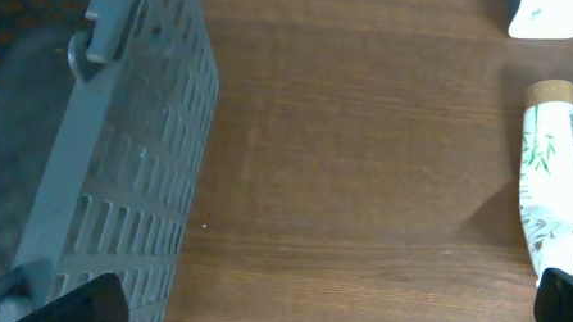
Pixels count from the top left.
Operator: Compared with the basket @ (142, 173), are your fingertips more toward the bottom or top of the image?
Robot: bottom
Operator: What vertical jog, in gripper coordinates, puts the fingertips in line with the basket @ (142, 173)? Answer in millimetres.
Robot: down by 55
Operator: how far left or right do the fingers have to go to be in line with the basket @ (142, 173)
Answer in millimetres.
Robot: left by 117
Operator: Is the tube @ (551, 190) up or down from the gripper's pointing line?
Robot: down
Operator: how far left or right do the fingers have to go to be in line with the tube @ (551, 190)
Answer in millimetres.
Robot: right by 208
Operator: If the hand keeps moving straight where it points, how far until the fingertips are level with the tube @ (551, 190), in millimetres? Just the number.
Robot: 268
